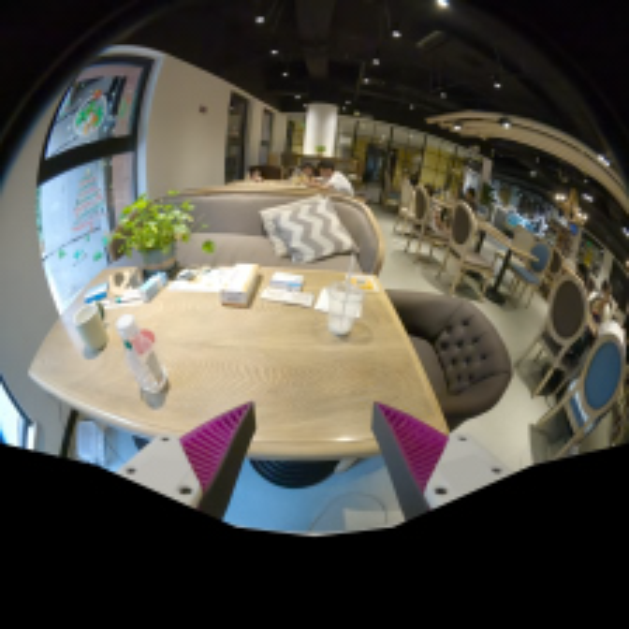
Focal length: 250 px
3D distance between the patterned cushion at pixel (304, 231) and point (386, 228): 3265 mm.
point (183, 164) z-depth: 1981 mm.
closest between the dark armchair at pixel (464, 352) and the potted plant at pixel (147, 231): The potted plant.
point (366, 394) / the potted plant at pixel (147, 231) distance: 767 mm.
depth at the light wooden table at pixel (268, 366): 492 mm.
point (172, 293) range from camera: 662 mm.
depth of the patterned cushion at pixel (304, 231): 1382 mm.
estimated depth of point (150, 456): 74 mm.
